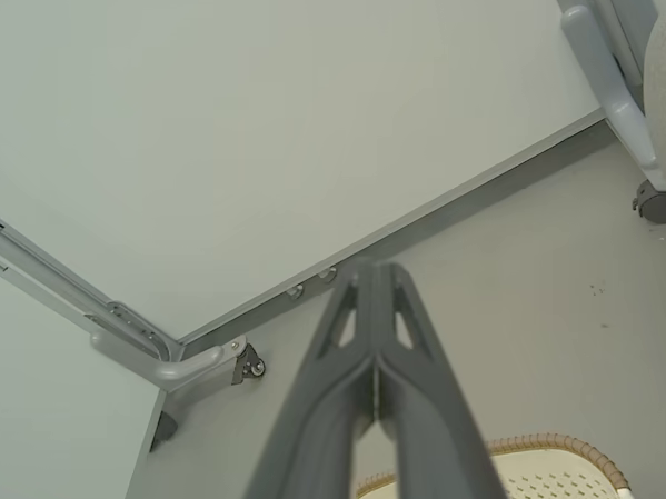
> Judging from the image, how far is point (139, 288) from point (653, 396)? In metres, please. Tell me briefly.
Around 0.890 metres, point to point.
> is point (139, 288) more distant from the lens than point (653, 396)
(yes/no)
Yes
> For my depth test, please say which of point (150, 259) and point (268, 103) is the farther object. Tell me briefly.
Point (150, 259) is more distant.
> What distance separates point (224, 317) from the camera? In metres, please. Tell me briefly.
Around 1.121 metres.
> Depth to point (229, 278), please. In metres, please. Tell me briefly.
That's 1.051 metres.
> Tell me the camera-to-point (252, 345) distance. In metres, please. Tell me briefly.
Around 1.122 metres.
